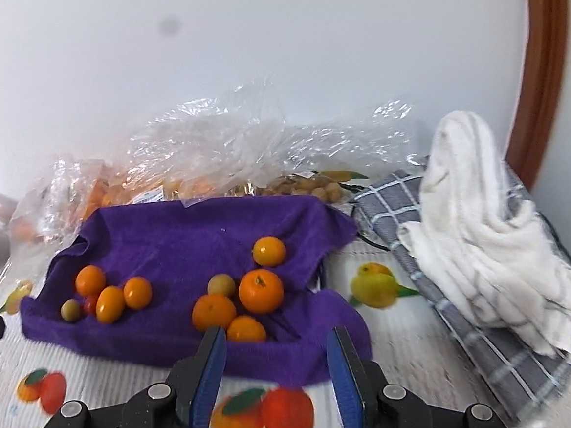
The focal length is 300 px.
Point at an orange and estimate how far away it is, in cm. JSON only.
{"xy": [260, 290], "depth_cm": 26.5}
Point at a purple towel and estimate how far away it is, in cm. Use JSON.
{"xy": [176, 246], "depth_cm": 36.6}
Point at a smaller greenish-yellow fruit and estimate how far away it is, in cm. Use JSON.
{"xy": [222, 284], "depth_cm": 29.1}
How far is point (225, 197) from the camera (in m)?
0.374
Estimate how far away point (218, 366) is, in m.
0.097
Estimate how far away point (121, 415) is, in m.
0.068
